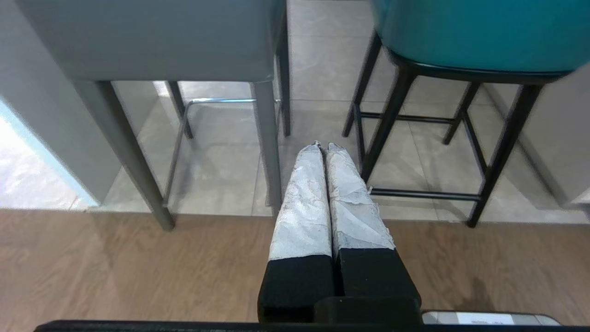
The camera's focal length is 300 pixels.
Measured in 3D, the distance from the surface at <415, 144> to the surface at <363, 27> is 98 cm.
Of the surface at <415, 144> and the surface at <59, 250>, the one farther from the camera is the surface at <415, 144>.
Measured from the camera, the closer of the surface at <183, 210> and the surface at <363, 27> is the surface at <183, 210>.
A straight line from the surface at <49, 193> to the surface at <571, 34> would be 145 cm long.
